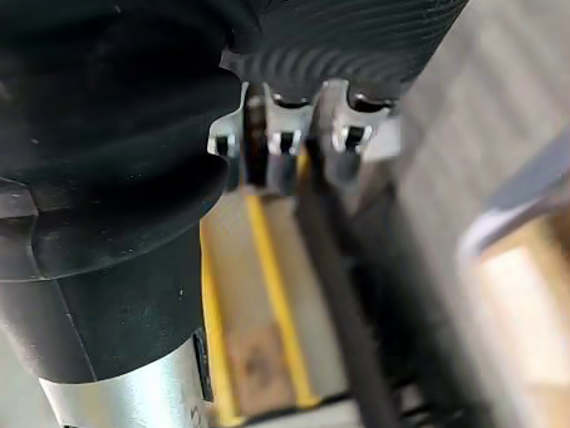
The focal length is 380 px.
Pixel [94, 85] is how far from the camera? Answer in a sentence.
The estimated depth of pixel [94, 85] from the camera is 45 millimetres.

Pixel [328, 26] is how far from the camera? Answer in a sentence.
The estimated depth of pixel [328, 26] from the camera is 73 millimetres.

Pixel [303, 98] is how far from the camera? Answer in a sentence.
The estimated depth of pixel [303, 98] from the camera is 116 millimetres.

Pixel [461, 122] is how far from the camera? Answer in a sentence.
The estimated depth of pixel [461, 122] from the camera is 955 millimetres.

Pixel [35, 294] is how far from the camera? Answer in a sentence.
The estimated depth of pixel [35, 294] from the camera is 55 millimetres.

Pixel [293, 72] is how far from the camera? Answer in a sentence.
The estimated depth of pixel [293, 72] from the camera is 89 millimetres.

